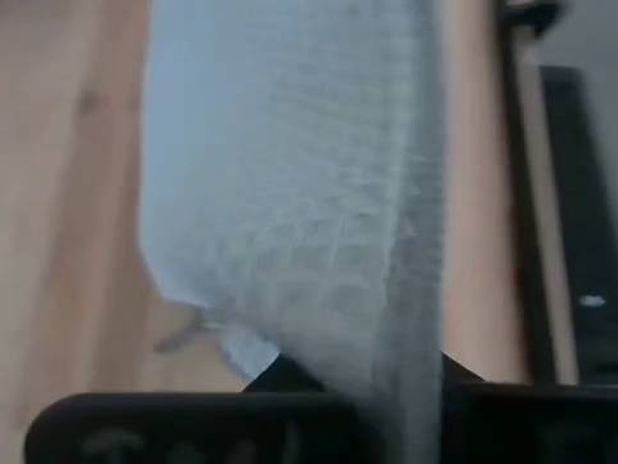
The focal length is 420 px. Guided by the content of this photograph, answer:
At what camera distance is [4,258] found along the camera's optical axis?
1.020 feet

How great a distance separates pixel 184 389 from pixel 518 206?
1.094ft

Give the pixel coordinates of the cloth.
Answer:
(402, 342)

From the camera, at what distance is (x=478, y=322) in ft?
1.195

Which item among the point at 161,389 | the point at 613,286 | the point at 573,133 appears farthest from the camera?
the point at 573,133

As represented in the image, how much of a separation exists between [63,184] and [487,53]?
43.3cm

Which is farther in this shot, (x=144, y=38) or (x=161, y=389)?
(x=144, y=38)

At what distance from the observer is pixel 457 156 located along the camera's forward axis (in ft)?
1.331

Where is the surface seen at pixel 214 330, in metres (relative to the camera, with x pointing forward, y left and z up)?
(0.324, 0.074, -0.077)

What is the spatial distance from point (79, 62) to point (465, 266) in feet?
1.278

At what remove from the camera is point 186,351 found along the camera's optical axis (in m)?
0.316

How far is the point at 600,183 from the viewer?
0.753m

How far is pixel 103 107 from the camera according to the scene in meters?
0.357

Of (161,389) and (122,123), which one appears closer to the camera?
(161,389)

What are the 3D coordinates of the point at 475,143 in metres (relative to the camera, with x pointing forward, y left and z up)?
(0.413, -0.164, 0.087)

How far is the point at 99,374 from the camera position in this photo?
0.302 meters

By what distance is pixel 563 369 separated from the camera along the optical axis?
0.349 meters

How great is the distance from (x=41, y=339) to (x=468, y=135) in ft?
1.347
